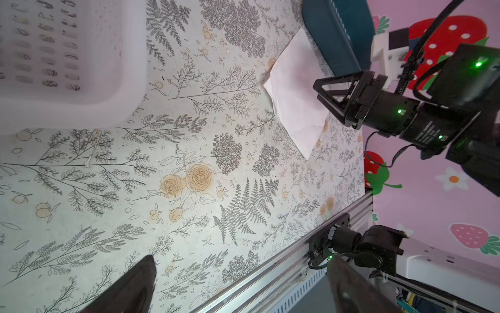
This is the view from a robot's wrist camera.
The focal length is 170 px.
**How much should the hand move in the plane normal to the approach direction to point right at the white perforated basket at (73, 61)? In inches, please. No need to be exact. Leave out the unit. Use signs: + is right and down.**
[-7, -4]

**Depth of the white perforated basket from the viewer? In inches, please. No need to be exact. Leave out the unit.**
7

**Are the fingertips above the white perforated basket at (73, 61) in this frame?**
no

